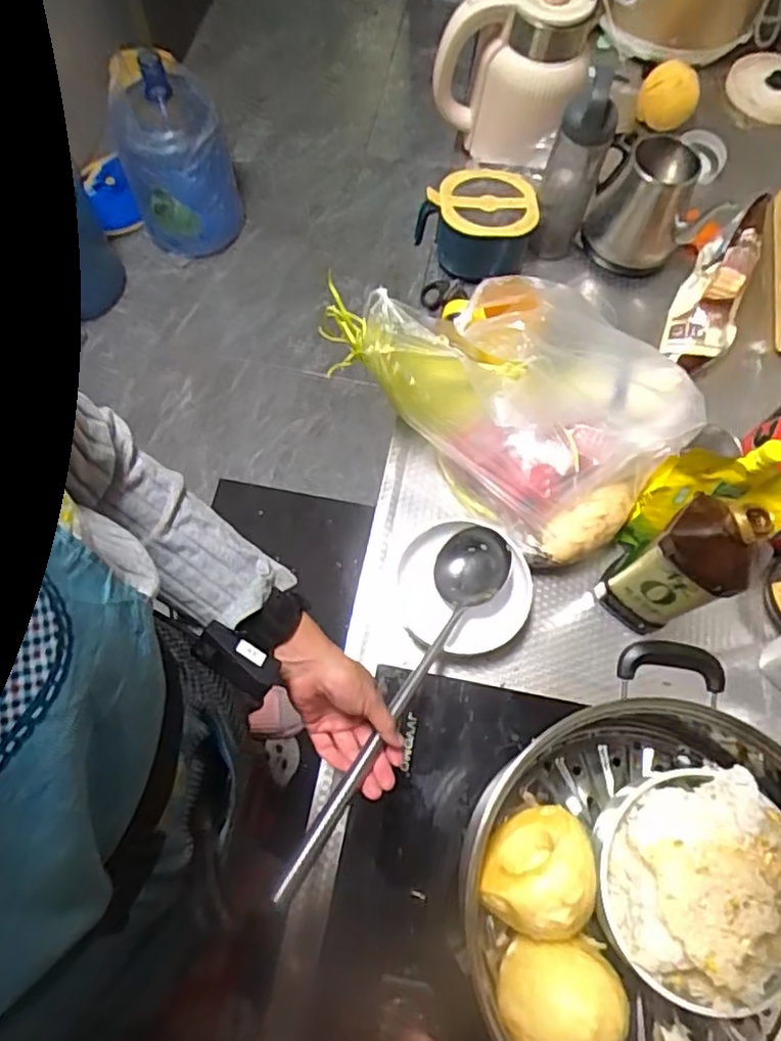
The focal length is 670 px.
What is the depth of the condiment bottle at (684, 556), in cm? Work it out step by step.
Edges: (627, 627), (760, 508)
Actual size ≈ 17.6 cm
Size in pixels = √((760 - 627)² + (627 - 508)²) = 178 px
Depth = focal length · actual size / size in pixels = 670 · 17.6 / 178 = 66.2 cm
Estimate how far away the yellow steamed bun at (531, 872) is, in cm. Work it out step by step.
Edges: (538, 803), (538, 940)
Actual size ≈ 10.1 cm
Size in pixels = 940 - 803 = 137 px
Depth = focal length · actual size / size in pixels = 670 · 10.1 / 137 = 49.4 cm
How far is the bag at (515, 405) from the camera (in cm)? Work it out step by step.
Edges: (329, 281), (627, 519)
Actual size ≈ 44.6 cm
Size in pixels = √((627 - 329)² + (519 - 281)²) = 381 px
Depth = focal length · actual size / size in pixels = 670 · 44.6 / 381 = 78.4 cm
